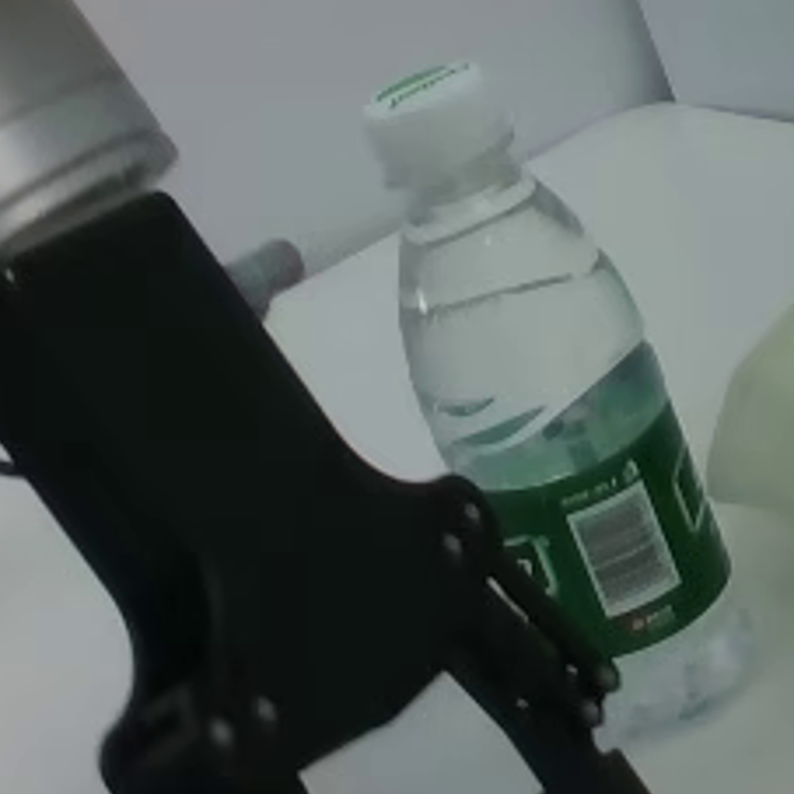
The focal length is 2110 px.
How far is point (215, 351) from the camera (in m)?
0.355
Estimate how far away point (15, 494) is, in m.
0.847
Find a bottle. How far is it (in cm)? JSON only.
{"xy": [536, 369], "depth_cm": 50.9}
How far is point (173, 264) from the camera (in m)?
0.353
